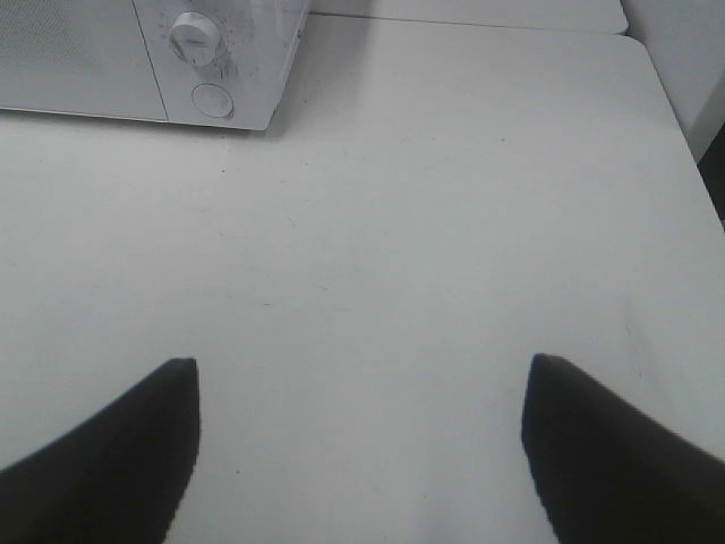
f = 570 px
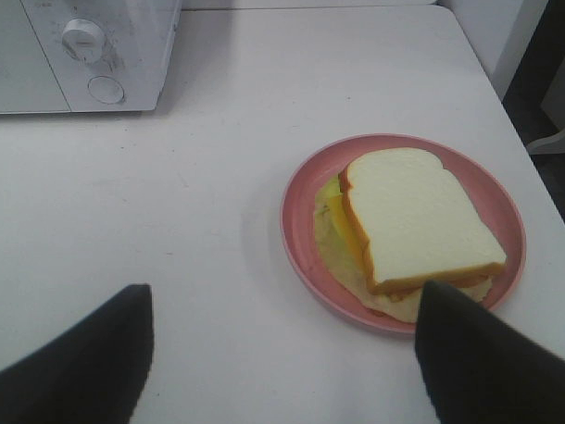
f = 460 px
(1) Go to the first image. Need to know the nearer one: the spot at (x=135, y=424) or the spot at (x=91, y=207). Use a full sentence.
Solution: In the comparison between the spot at (x=135, y=424) and the spot at (x=91, y=207), the closer to the camera is the spot at (x=135, y=424).
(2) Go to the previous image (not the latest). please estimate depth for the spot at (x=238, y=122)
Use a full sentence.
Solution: The depth of the spot at (x=238, y=122) is 51.9 cm.
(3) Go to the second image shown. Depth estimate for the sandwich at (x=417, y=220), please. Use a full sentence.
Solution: The sandwich at (x=417, y=220) lies at roughly 37.5 cm from the camera.
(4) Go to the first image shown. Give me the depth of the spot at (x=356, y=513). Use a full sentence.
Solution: From the lens, the spot at (x=356, y=513) is about 33.1 cm away.
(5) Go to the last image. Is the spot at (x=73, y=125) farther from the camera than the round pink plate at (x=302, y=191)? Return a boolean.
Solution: True
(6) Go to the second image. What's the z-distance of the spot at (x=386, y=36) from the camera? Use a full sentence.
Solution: The photo places the spot at (x=386, y=36) at a depth of 63.3 cm.
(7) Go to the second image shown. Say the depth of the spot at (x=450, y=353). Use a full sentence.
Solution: Relative to the camera, the spot at (x=450, y=353) sits at a depth of 10.2 cm.
